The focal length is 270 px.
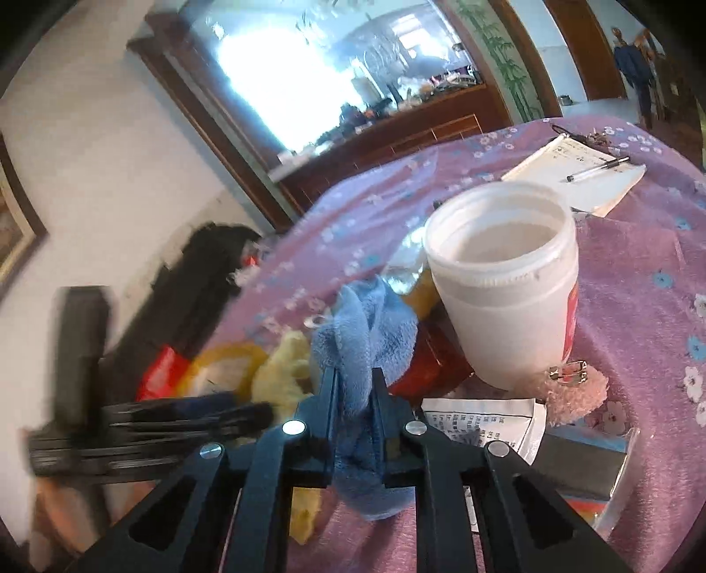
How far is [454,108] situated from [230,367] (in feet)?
3.754

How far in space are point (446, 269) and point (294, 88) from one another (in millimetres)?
1617

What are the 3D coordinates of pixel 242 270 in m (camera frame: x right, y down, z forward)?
(-0.518, -0.165, 1.246)

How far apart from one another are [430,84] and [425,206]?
0.929 m

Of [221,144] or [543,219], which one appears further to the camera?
[221,144]

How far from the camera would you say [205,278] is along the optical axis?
48.96 inches

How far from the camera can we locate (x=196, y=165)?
142.1cm

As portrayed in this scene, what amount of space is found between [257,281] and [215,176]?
1495 millimetres

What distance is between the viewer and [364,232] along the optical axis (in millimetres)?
430

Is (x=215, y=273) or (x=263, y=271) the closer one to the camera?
(x=263, y=271)

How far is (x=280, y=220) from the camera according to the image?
5.534 ft

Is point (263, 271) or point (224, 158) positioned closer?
point (263, 271)

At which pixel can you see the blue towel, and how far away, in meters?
(366, 334), 0.116 meters

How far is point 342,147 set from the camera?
1101 mm

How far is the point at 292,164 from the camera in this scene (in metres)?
1.238

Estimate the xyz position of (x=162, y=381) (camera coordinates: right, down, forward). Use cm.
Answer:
(-60.8, 25.3, 70.5)

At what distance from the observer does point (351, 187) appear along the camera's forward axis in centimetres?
65.3

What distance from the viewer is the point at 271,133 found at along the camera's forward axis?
1337 millimetres
